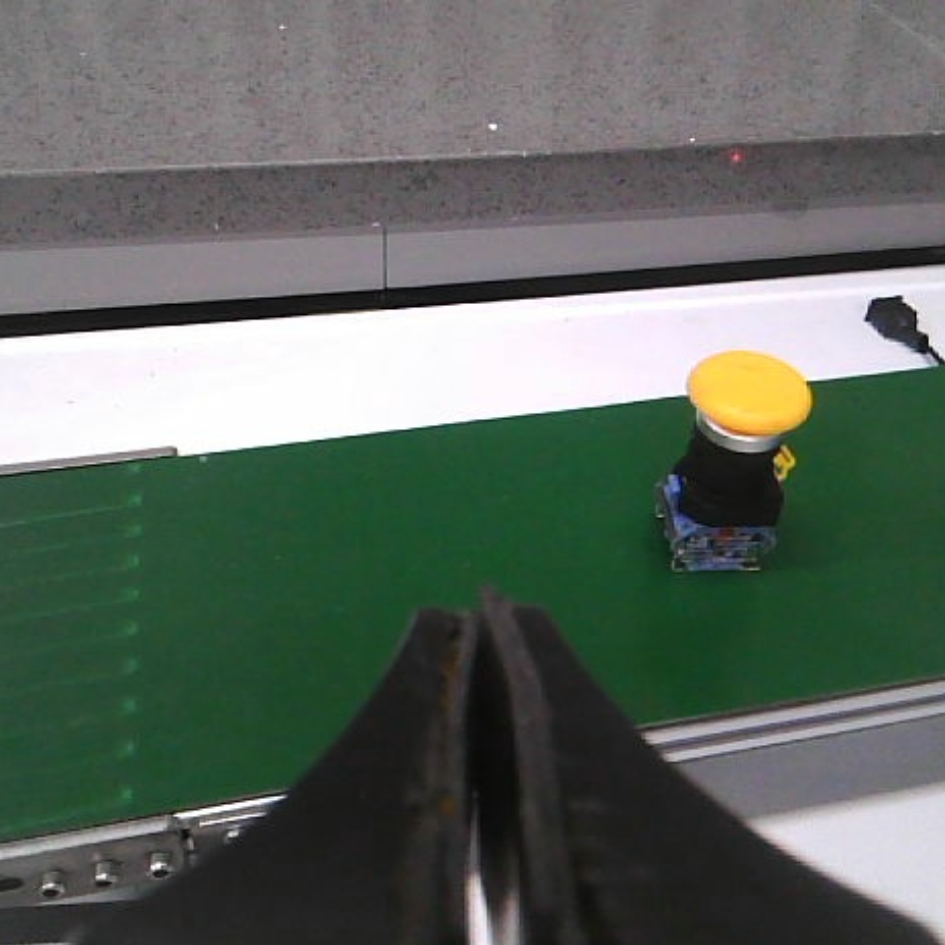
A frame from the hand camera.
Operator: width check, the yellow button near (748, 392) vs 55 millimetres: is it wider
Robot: No
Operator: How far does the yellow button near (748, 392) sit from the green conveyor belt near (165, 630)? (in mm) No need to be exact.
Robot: 202
